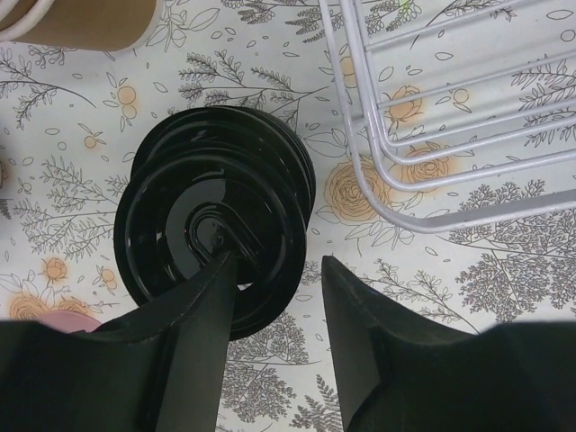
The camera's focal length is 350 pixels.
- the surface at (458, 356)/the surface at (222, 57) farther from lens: the surface at (222, 57)
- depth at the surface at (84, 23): 155 millimetres
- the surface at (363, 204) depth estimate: 217 millimetres
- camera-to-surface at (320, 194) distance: 220 millimetres
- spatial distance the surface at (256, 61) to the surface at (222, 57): 21 millimetres
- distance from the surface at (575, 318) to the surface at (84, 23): 312 millimetres
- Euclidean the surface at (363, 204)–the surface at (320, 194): 27 millimetres
